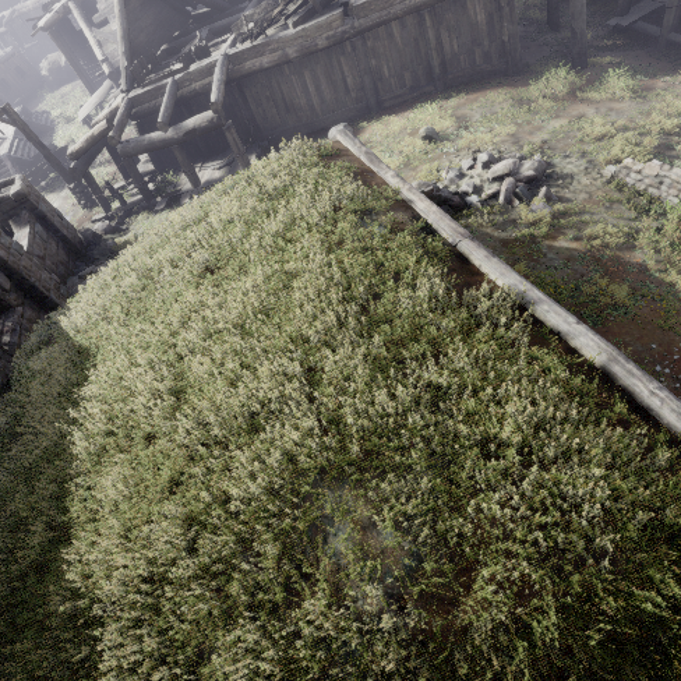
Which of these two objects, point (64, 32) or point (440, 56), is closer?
point (440, 56)

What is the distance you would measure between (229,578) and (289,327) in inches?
87.4

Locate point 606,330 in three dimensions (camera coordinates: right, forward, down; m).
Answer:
(4.44, 7.52, -0.17)

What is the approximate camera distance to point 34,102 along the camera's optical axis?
42.1m

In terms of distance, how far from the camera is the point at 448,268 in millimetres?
4933

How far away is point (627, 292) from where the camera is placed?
8.00 metres

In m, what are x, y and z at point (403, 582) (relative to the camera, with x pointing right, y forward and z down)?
(0.43, 2.99, 1.64)

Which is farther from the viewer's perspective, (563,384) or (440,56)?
(440,56)

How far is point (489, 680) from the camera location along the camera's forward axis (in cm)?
262

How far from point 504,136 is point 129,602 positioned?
13984 mm

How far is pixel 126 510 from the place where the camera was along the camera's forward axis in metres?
3.92

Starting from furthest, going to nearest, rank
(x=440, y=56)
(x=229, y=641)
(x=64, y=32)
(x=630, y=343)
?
(x=64, y=32) > (x=440, y=56) > (x=630, y=343) > (x=229, y=641)

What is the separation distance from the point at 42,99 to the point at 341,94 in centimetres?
3929

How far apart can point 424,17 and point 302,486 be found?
16.4 metres

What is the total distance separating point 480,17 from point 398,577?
17152 millimetres

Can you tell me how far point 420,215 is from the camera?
581 centimetres

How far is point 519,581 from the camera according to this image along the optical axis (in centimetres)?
270

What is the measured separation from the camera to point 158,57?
18.8 meters

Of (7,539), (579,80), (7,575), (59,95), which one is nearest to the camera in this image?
(7,575)

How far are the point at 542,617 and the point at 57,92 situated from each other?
5278 centimetres

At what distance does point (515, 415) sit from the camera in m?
3.33

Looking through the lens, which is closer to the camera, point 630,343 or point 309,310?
point 309,310

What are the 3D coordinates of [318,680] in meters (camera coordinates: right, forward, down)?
(-0.14, 2.87, 2.22)
